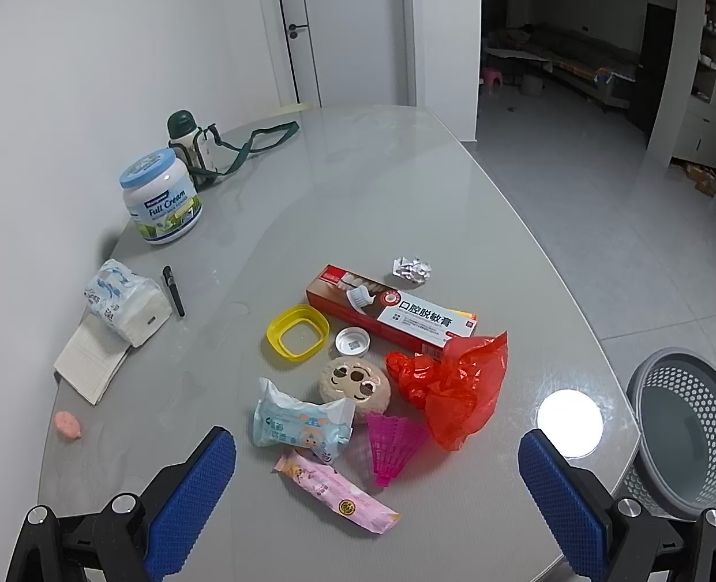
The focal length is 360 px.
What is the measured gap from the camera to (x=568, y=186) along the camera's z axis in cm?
198.0

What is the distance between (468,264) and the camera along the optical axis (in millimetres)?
499

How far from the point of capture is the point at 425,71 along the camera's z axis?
6.353 feet

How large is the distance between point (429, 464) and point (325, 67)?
8.354 ft

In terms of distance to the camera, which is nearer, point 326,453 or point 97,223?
point 326,453

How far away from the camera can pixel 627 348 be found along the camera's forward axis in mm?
1138

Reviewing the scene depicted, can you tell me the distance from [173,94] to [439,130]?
90.6 centimetres

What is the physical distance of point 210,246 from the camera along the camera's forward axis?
0.60 metres

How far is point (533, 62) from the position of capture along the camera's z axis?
364.2 cm

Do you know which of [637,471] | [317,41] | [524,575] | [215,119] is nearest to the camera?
[524,575]

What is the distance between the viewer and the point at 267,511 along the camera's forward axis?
0.30 m

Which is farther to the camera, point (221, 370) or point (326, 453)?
point (221, 370)

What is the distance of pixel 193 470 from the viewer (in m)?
0.08

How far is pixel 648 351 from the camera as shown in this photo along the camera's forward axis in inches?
43.68

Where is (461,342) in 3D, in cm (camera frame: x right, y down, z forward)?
(9.4, 4.5, 30.9)

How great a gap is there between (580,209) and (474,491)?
2064 mm

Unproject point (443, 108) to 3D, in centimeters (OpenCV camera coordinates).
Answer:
(55.8, -125.8, 213.5)

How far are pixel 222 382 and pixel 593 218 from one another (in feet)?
6.94

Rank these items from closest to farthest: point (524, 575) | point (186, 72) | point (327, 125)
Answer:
point (524, 575) < point (327, 125) < point (186, 72)

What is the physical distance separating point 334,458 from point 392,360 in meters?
0.12

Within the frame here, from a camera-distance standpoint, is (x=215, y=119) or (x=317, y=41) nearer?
(x=215, y=119)

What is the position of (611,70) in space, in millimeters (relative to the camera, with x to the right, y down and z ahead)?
(2972, -2840, 2852)

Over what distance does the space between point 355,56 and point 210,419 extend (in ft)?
8.07
